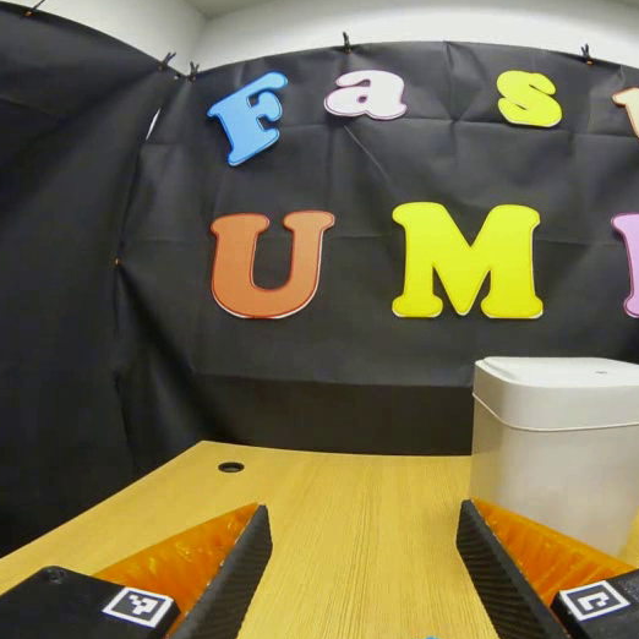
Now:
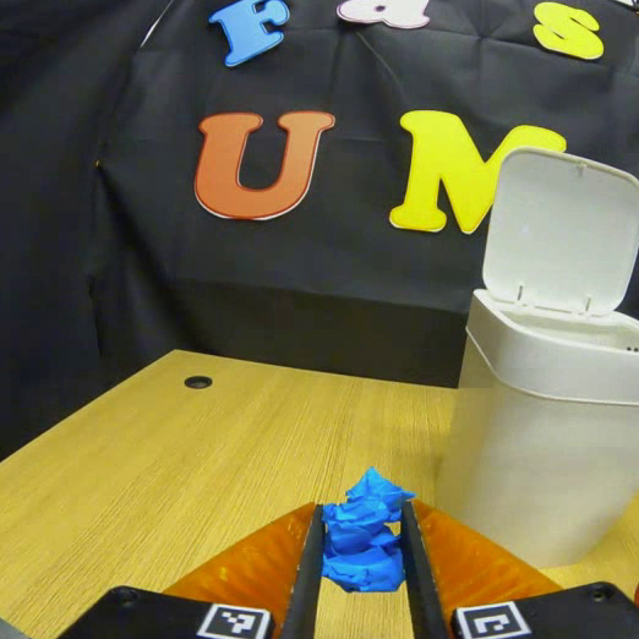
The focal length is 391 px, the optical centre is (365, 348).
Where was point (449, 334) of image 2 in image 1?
[459, 410]
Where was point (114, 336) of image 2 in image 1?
[142, 431]
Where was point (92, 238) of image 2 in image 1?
[115, 333]
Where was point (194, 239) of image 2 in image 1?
[214, 337]
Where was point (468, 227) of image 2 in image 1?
[462, 308]
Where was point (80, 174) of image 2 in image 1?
[100, 271]
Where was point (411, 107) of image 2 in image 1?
[400, 200]
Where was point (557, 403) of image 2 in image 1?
[557, 435]
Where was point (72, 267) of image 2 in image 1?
[98, 360]
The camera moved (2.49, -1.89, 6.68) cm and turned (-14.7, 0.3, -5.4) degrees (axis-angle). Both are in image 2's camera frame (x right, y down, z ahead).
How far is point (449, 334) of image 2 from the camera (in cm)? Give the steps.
Same point in image 1: (459, 410)
Lens distortion: too large to triangulate
Depth by eye ≈ 74.2 cm
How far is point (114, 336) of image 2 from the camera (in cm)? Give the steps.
Same point in image 1: (142, 431)
Lens distortion: too large to triangulate
Depth by eye ≈ 78.5 cm
